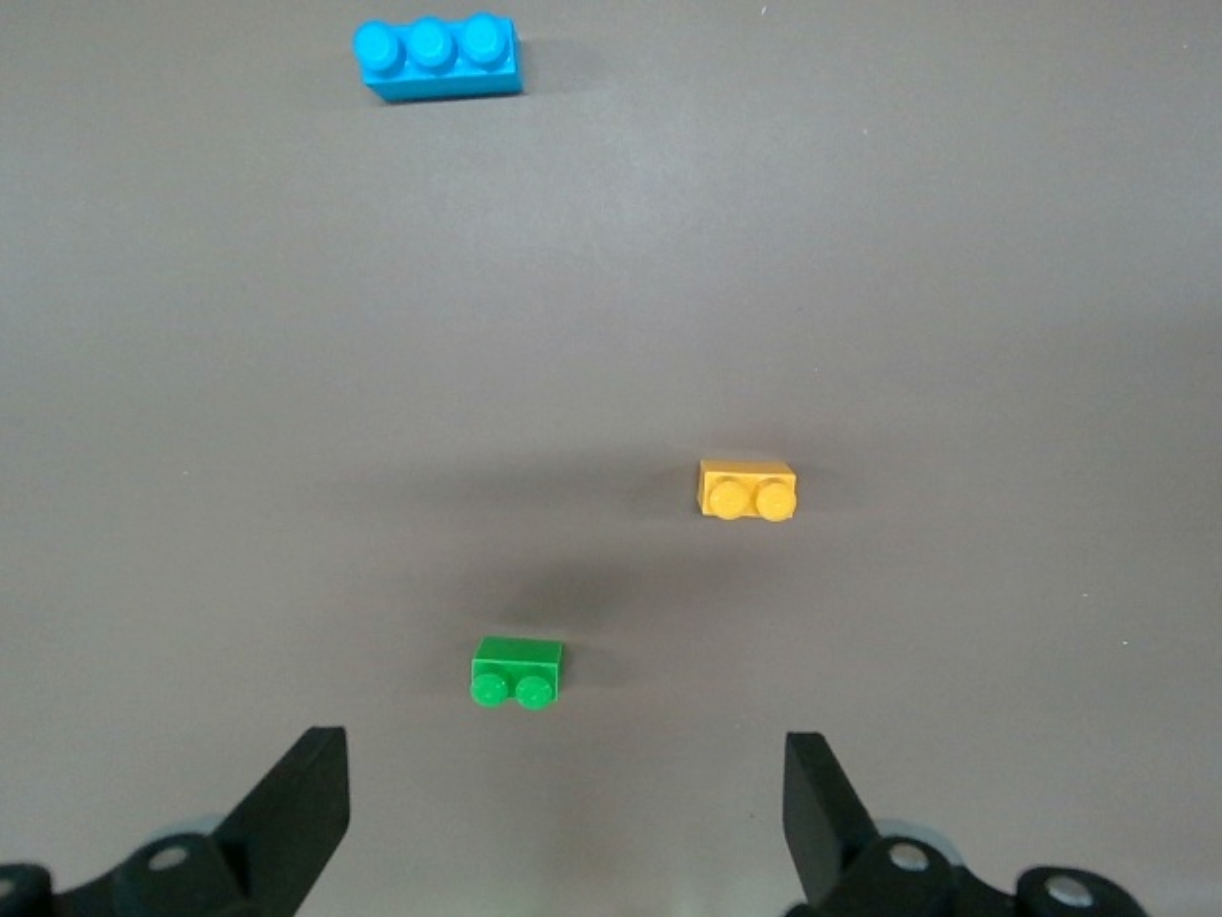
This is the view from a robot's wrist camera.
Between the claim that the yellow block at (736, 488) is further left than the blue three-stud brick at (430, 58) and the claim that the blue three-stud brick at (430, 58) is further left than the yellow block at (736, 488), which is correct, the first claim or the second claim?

the second claim

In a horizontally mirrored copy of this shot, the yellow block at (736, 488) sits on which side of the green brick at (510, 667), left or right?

left

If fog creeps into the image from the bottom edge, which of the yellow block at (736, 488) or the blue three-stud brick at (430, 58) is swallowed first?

the yellow block

